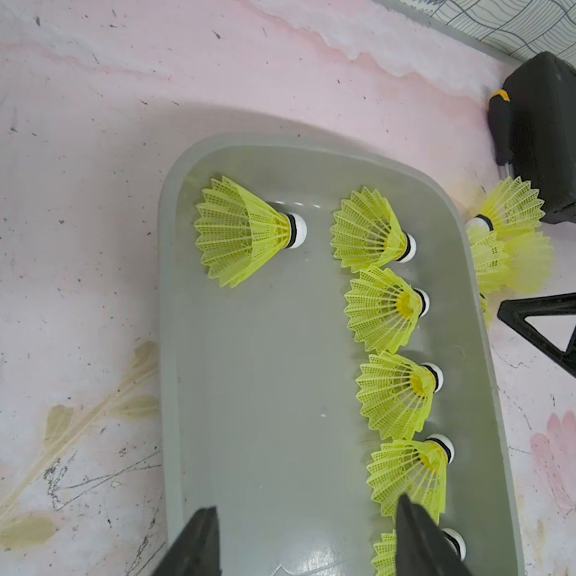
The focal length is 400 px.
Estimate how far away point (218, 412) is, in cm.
27.0
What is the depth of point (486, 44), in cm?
56.5
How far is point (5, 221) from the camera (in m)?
0.232
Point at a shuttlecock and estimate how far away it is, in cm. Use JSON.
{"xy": [243, 231], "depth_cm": 25.9}
